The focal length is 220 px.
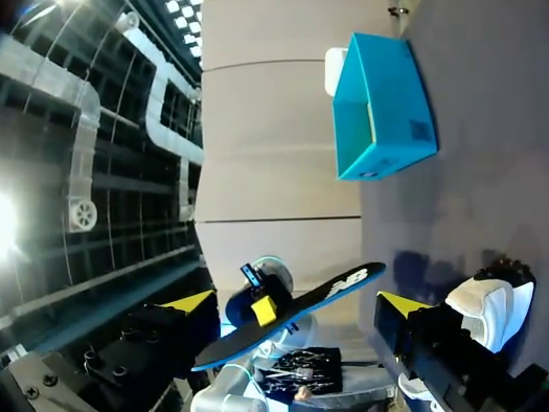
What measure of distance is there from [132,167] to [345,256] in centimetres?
446.8

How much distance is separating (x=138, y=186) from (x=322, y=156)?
417.3 cm

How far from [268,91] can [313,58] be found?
0.512 meters

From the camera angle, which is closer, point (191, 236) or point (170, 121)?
point (170, 121)

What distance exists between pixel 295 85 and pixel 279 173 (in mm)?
803

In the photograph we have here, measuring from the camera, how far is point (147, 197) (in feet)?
14.913

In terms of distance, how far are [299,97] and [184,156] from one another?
15.640 ft

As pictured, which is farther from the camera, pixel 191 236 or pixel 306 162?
pixel 191 236

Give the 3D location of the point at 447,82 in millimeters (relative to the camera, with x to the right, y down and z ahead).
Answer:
(304, -235, 260)

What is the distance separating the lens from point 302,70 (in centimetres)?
167.3

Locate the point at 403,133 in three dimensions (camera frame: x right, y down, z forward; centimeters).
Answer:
(23.3, -13.8, 34.1)

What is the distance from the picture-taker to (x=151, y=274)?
4616 millimetres

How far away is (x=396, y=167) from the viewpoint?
0.491 meters

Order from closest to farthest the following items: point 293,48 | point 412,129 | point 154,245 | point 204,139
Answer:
point 412,129
point 293,48
point 204,139
point 154,245

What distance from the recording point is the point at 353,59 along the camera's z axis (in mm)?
455

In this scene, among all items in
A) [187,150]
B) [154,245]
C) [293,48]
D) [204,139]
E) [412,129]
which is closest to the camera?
[412,129]

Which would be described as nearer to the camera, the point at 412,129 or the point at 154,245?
the point at 412,129

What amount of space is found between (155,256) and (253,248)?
13.830 feet

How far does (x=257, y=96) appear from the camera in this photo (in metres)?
1.783

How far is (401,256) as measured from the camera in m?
0.519

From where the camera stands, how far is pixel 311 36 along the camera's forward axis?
149.5 cm

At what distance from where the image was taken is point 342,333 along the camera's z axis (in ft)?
6.249

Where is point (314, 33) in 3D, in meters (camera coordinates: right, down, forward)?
(0.299, -1.522, 1.481)
